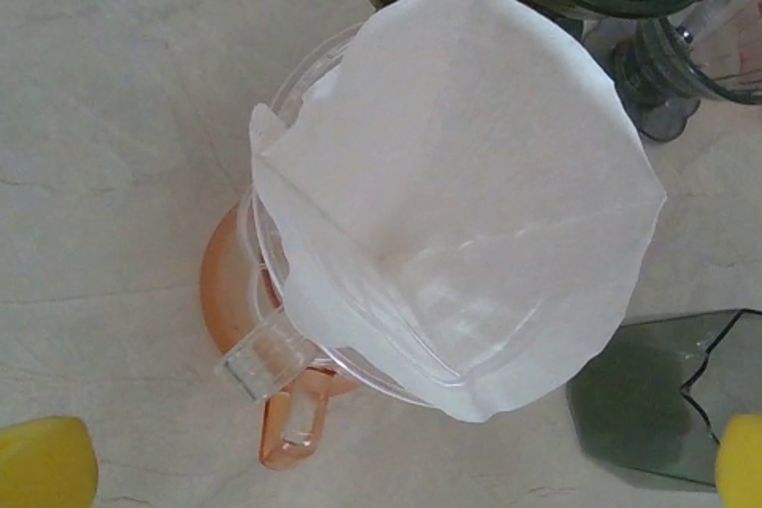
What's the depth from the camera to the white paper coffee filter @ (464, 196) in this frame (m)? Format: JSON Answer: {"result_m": 0.190}
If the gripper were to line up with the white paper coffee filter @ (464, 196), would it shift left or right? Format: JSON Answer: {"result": "right"}
